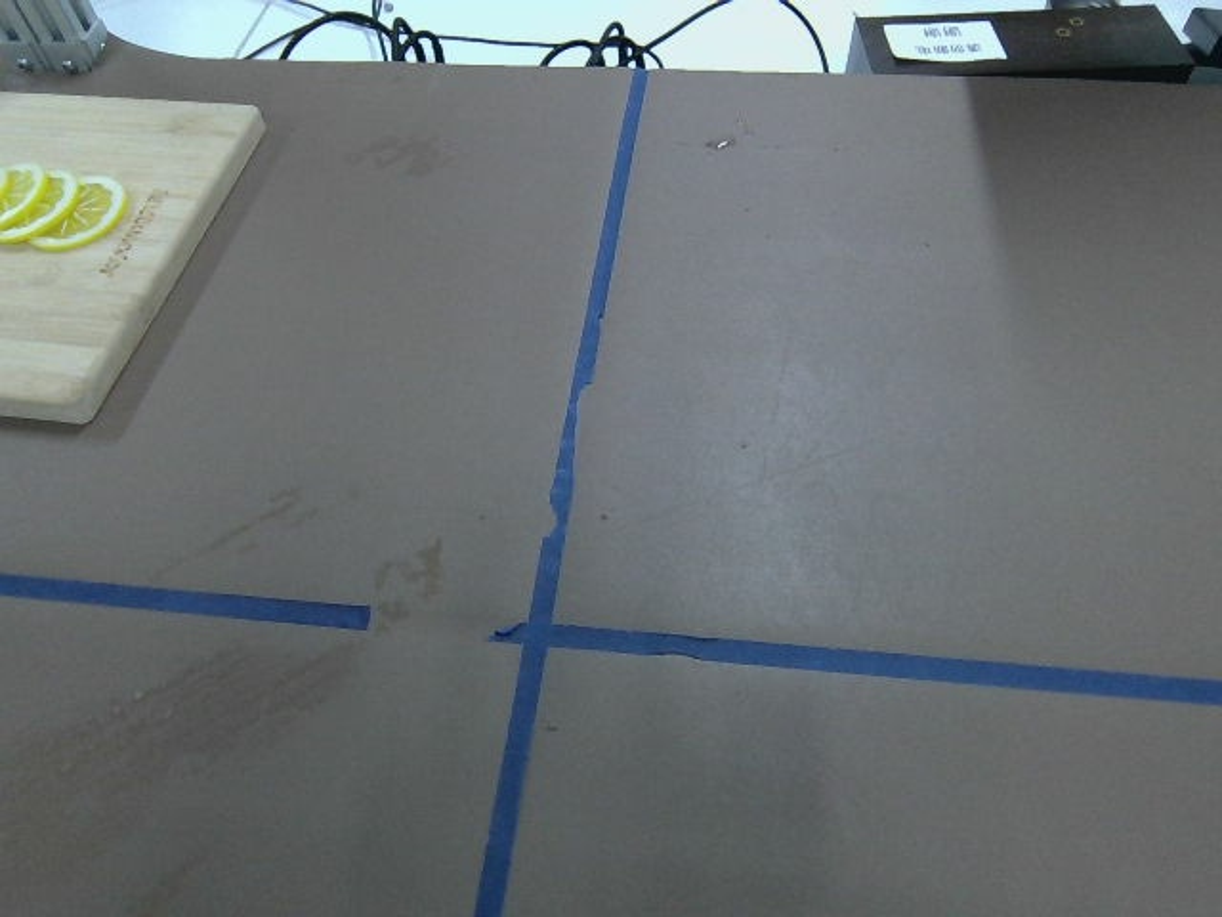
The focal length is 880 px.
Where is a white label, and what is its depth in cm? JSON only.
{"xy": [948, 42], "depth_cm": 64.5}
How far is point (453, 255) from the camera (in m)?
0.492
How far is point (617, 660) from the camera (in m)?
0.354
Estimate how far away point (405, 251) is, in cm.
49.6
